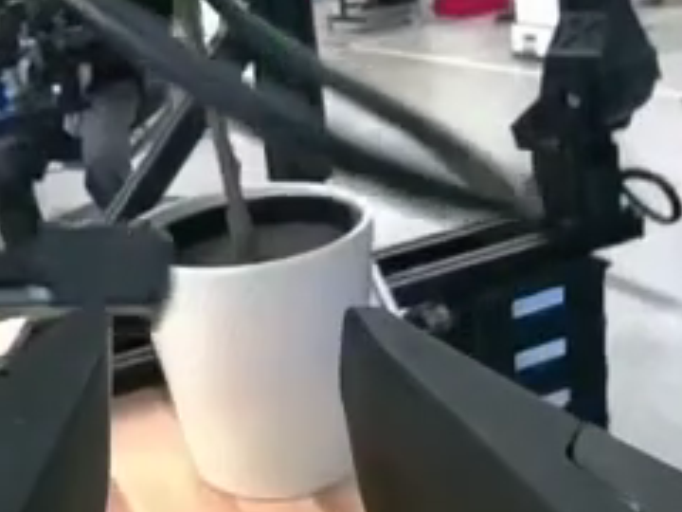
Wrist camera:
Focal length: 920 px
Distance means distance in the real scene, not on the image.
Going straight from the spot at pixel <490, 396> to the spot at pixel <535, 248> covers 26 inches.
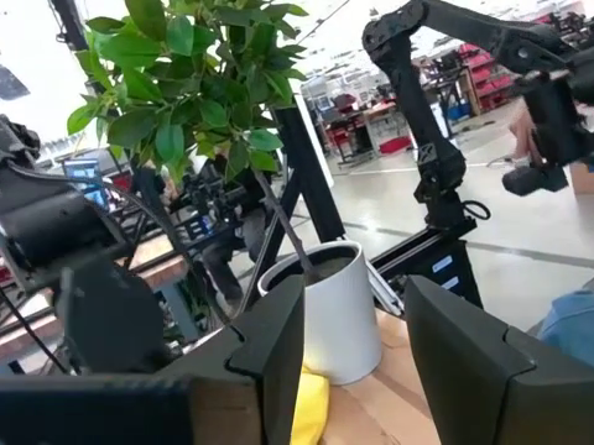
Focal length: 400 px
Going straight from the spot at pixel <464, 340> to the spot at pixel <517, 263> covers 101 inches.
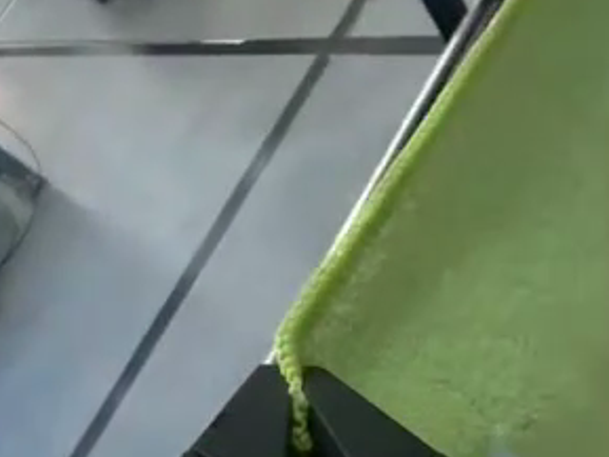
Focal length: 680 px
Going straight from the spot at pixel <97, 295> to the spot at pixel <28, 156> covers 49 inches.
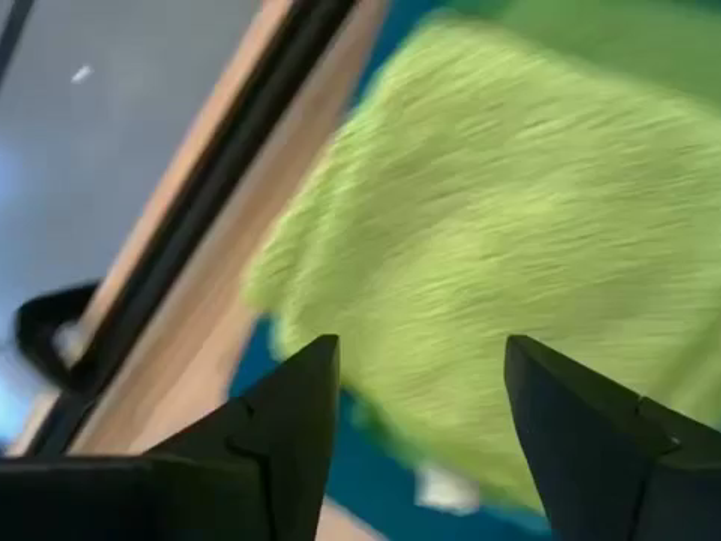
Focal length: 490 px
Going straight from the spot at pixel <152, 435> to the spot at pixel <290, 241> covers 9 inches.
